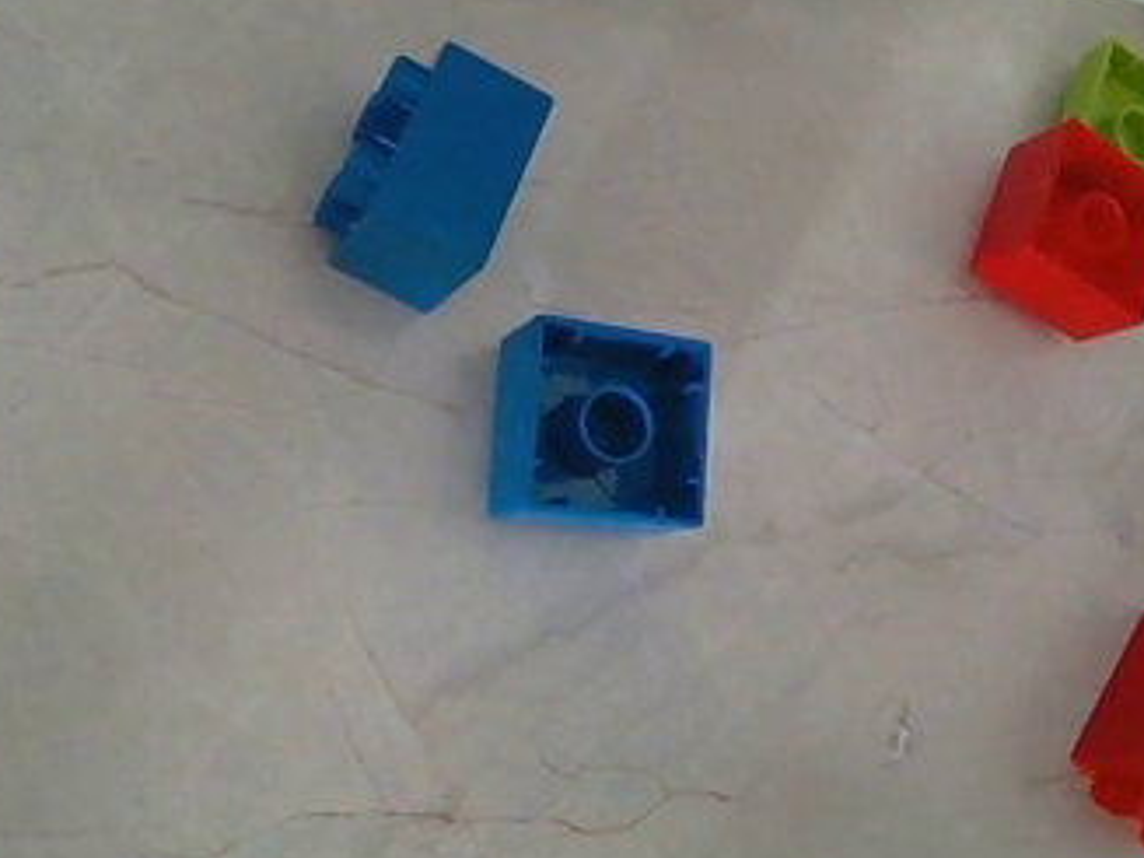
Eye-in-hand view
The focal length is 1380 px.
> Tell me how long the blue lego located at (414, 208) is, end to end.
40 millimeters.
